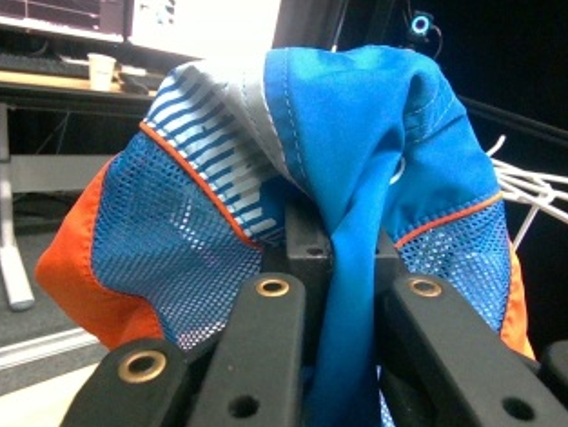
distance from camera to the cap near (331, 186)	9cm
measured depth of pixel (35, 128)	168cm
which nearer pixel (240, 367) vs the paper cup near (98, 71)	pixel (240, 367)
